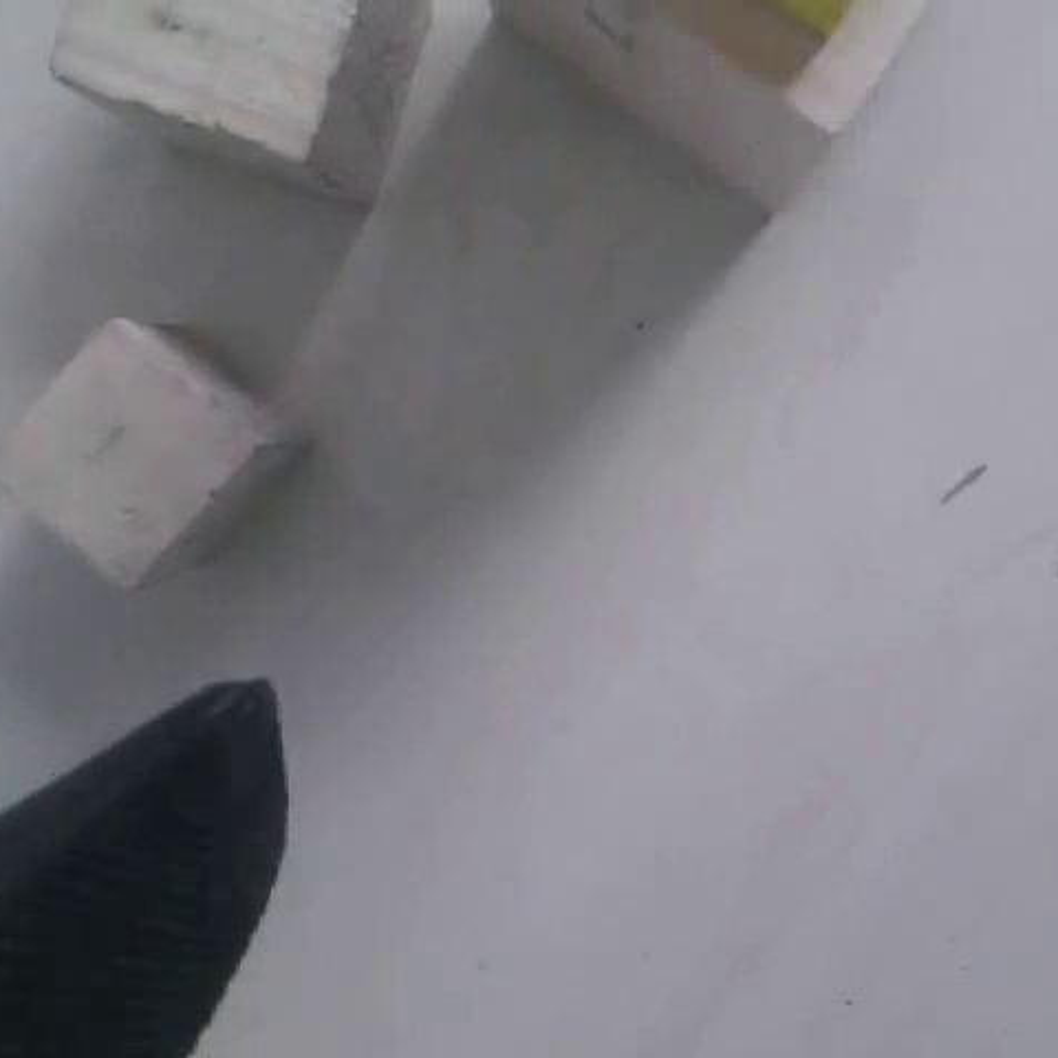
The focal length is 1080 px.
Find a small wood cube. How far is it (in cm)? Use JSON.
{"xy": [289, 87], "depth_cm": 20.3}
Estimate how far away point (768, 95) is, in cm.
18.1
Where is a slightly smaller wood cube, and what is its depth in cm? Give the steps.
Pixel: (144, 452)
Edges: (56, 382), (227, 527)
Size in the image = sqrt((227 - 56)**2 + (527 - 382)**2) = 224 px
Real size ~ 4.4 cm
Depth = focal length * real size / size in the image = 1080 * 4.4 / 224 = 21.2 cm
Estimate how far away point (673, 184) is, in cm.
25.5
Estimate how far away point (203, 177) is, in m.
0.25
